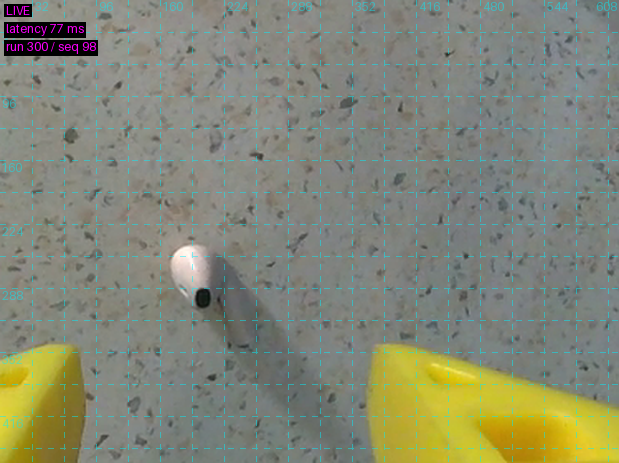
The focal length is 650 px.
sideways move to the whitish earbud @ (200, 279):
0.5 centimetres left.
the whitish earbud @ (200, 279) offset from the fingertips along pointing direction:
5.3 centimetres.
